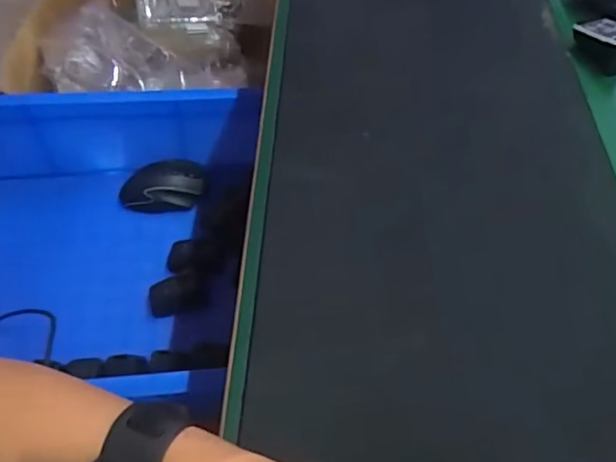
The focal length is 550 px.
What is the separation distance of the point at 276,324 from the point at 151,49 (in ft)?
2.13

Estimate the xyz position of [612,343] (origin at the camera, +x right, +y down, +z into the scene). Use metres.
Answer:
(0.222, 0.082, 0.397)

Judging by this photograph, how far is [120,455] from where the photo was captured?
0.31 m

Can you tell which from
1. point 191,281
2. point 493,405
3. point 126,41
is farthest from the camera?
point 126,41

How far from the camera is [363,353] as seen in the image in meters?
0.43

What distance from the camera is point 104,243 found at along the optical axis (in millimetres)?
734

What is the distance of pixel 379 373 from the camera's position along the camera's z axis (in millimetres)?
436

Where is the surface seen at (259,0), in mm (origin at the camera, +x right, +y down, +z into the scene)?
(-92, -439, 1031)

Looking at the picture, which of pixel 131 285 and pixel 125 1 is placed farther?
pixel 125 1

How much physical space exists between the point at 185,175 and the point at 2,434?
48.0cm

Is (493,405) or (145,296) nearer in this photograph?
(493,405)

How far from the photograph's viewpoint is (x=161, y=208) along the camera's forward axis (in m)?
0.77

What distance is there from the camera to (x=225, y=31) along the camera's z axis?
1.04 meters

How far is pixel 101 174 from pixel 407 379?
56.3 cm

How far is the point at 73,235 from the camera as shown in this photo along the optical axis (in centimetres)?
74.3

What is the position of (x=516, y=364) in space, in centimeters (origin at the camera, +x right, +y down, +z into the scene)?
(15.9, 10.1, 42.0)

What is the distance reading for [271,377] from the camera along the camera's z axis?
441 millimetres

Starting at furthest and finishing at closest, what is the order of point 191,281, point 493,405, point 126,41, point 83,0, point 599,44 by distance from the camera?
point 83,0
point 126,41
point 191,281
point 599,44
point 493,405

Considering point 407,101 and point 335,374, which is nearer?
point 335,374

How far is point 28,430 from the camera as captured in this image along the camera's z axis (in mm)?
329

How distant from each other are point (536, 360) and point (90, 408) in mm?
311

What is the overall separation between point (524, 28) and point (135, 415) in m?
0.51

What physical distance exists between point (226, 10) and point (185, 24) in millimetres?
83
